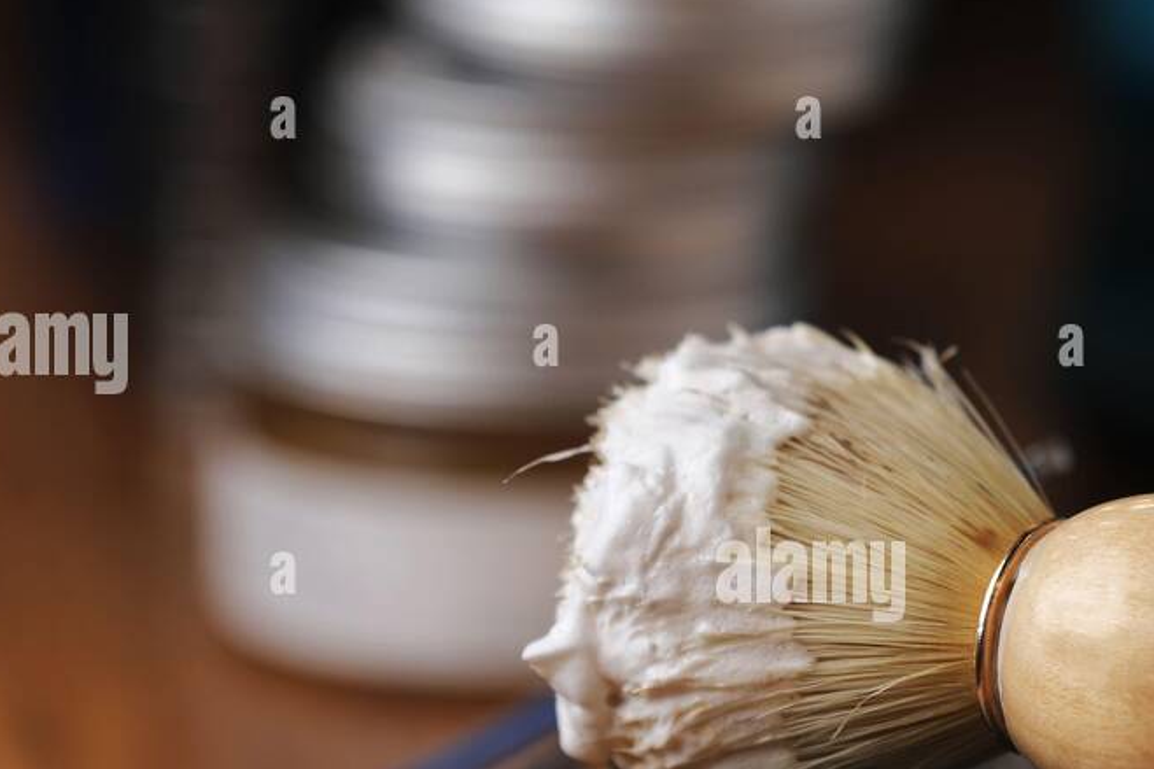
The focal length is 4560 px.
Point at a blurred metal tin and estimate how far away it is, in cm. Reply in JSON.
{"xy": [463, 326], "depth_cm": 67.4}
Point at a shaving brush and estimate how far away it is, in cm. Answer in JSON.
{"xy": [1006, 620], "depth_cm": 46.3}
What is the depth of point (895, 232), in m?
0.882
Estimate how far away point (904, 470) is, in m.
0.477
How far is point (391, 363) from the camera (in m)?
0.676
